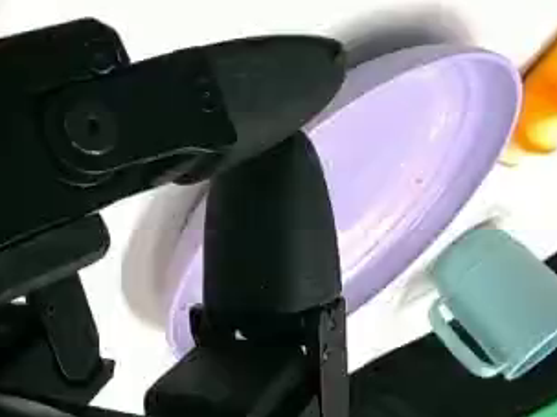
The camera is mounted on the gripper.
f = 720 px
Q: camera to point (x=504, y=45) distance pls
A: 35.3 cm or so.
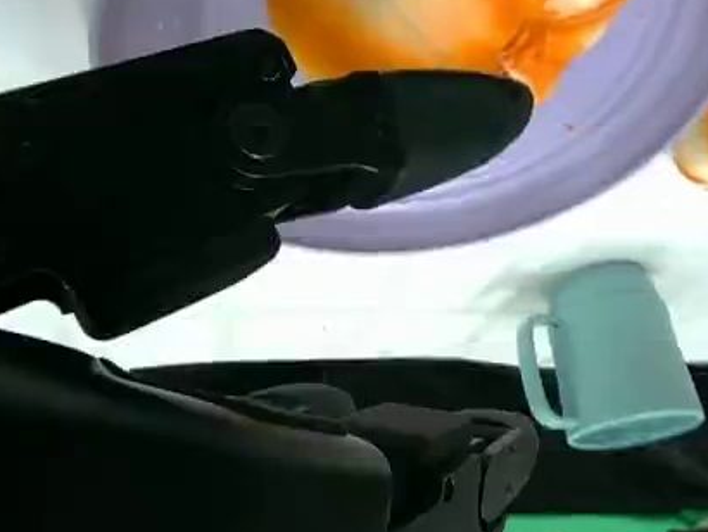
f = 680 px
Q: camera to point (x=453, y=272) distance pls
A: 38.2 cm or so.
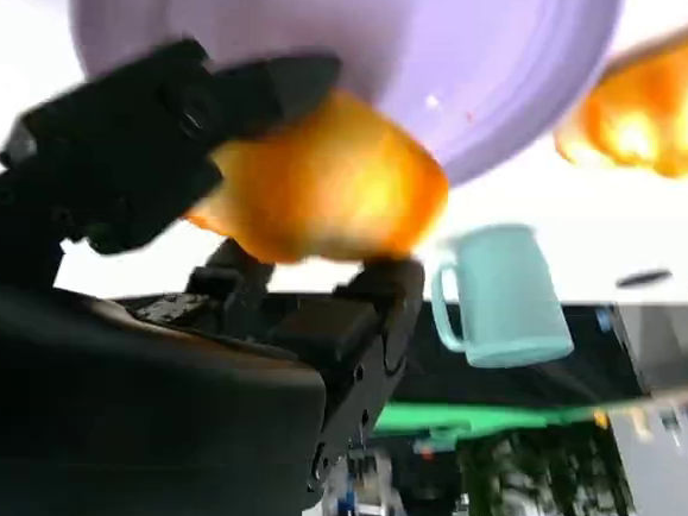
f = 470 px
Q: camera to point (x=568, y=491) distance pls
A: 329.4 cm or so.
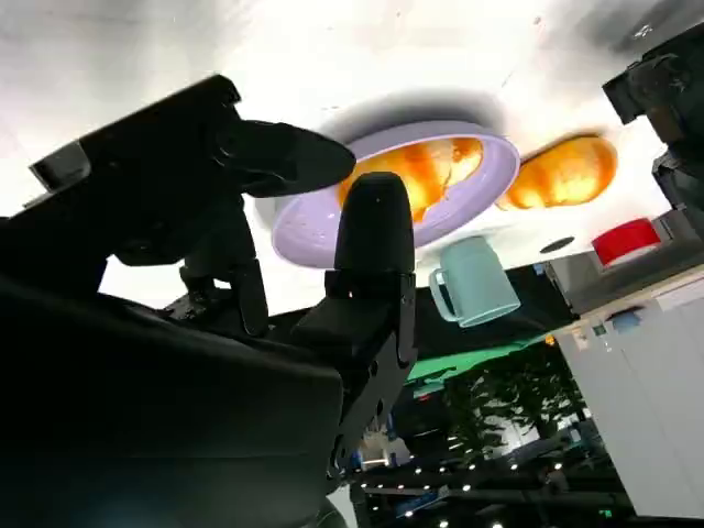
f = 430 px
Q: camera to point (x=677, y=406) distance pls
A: 219.1 cm or so.
